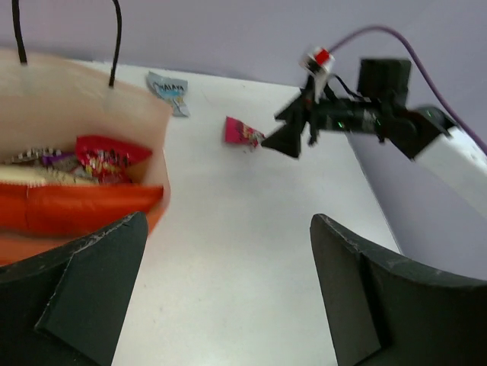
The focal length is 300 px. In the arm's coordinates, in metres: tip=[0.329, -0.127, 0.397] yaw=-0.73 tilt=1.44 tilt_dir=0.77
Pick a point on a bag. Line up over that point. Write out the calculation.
Bag: pixel (56, 101)
Spot straight below the gripper: (115, 313)
Error right in the image ≈ -0.127 m
Error up in the image ≈ 0.175 m
Image right, in the arm's axes = (cos(yaw), sin(yaw)) = (cos(-0.73), sin(-0.73)) = (0.745, -0.667)
Image up, in the arm's axes = (-sin(yaw), cos(yaw)) = (0.667, 0.745)
Move = error right * image right + error up * image up = -0.127 * (0.745, -0.667) + 0.175 * (0.667, 0.745) = (0.022, 0.215) m
Target = tip + move = (0.329, -0.127) + (0.022, 0.215) = (0.351, 0.088) m
Distance to move = sqrt(0.022^2 + 0.215^2) = 0.216 m
Lined up already (within 0.02 m)? 0.216 >= 0.02, so no
